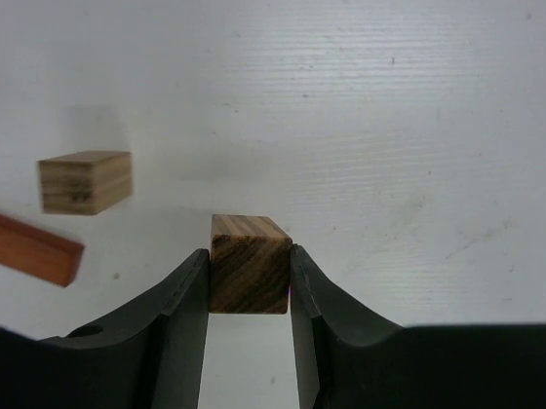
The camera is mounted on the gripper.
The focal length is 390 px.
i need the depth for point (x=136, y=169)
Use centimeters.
26.0

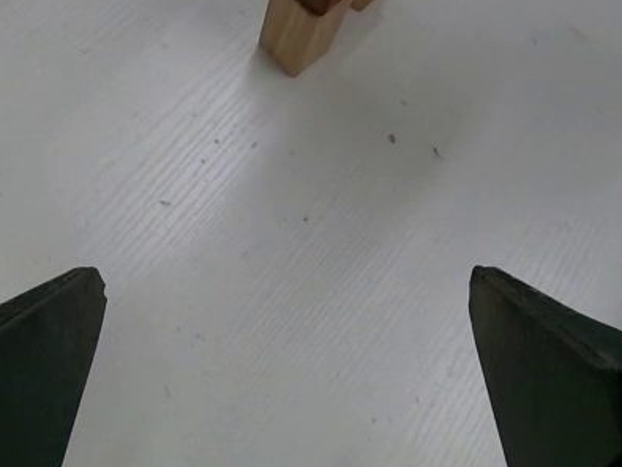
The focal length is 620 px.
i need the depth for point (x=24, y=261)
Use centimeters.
29.5

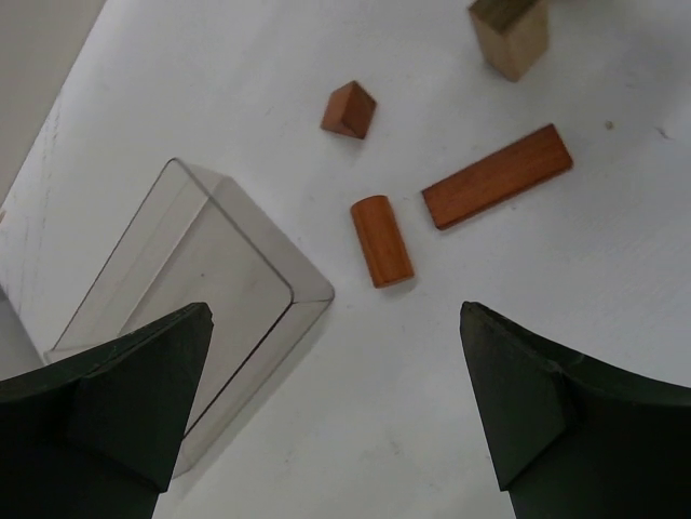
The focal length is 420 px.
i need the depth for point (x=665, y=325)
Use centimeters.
23.5

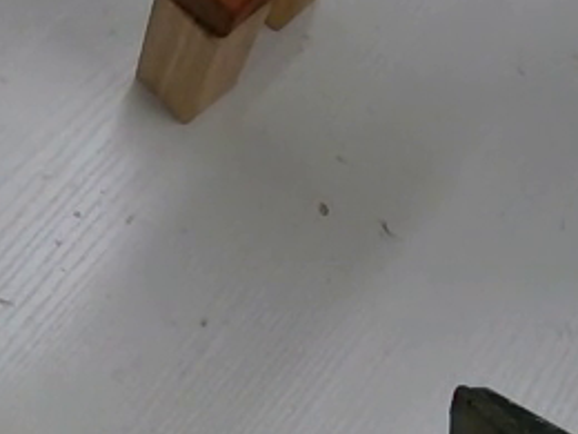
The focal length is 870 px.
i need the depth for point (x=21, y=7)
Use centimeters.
35.2

